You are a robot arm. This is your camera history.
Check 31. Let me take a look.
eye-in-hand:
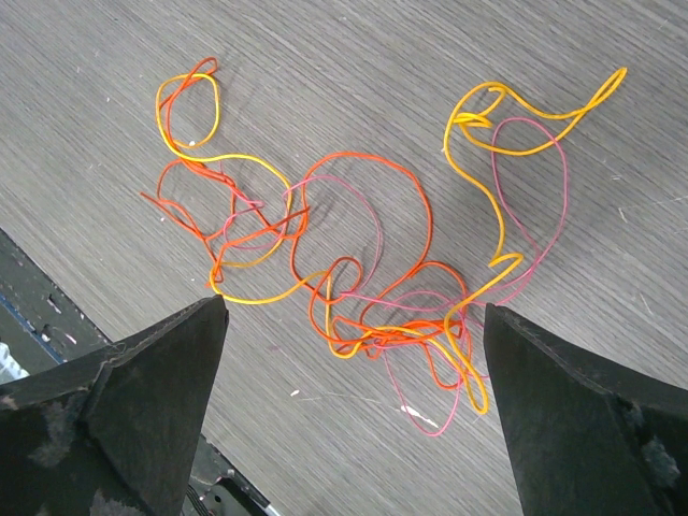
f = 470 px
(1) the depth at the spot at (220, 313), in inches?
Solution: 6.0 in
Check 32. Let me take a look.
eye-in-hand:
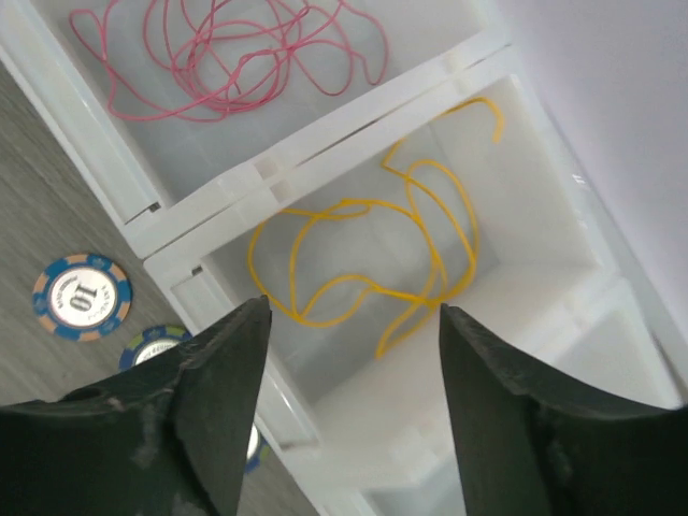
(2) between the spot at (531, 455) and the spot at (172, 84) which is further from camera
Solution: the spot at (172, 84)
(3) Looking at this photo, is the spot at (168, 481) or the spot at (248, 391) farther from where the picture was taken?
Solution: the spot at (248, 391)
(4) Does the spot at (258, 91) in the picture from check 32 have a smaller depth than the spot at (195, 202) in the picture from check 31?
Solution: yep
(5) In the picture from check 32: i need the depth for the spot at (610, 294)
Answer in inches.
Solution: 8.6 in
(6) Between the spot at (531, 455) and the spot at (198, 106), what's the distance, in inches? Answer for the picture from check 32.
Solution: 8.6 in
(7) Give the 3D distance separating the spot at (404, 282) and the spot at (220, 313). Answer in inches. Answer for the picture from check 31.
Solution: 5.8 in
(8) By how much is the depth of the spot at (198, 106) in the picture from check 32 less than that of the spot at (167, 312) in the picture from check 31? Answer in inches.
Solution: 5.2 in
